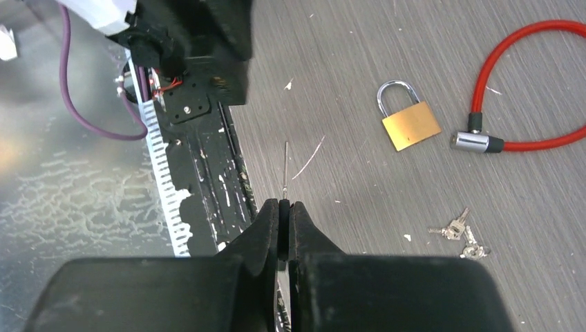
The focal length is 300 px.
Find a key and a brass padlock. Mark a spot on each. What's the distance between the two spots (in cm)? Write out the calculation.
Key: pixel (455, 229), depth ≈ 39.9 cm
Brass padlock: pixel (412, 126), depth ≈ 41.2 cm
Gap across the image ≈ 15.1 cm
Depth gap = 41.2 - 39.9 = 1.3 cm
Distance = √(gap across the image² + depth gap²) = √(15.1² + 1.3²) = 15.2 cm
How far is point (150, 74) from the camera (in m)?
0.49
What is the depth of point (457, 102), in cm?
42.5
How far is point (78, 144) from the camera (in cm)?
49.0
